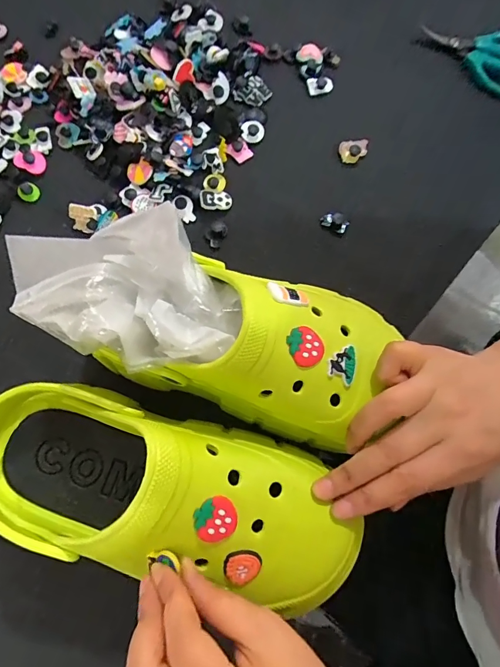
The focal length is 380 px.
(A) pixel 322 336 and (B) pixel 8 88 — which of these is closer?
(A) pixel 322 336

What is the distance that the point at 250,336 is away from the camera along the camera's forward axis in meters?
0.222

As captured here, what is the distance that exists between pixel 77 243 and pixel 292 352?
0.490 feet

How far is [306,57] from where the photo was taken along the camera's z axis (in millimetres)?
420

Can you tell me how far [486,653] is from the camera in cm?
36.8

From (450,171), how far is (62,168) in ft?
1.347

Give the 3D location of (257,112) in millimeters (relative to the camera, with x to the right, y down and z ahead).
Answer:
(8, -232, 403)

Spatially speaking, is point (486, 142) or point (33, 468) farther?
point (486, 142)

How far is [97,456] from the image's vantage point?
268mm

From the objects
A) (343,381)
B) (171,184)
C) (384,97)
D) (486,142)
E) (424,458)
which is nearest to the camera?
(424,458)

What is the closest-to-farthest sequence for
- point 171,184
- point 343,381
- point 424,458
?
point 424,458, point 343,381, point 171,184

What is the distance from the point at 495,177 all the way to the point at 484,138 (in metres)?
0.051

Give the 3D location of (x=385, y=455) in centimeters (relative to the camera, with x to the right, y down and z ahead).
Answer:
(8.0, 7.3, 22.8)

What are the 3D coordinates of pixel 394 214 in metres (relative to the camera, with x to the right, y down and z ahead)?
(0.148, -0.122, 0.395)

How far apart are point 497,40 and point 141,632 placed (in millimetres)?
622

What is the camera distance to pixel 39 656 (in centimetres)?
28.5

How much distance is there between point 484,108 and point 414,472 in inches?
16.23

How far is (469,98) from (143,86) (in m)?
0.357

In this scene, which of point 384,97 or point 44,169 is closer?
point 44,169

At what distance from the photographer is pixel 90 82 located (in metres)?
0.399

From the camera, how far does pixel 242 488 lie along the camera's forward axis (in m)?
0.228

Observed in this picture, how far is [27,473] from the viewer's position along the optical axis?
26.2 centimetres

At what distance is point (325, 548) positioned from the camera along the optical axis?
0.232 m
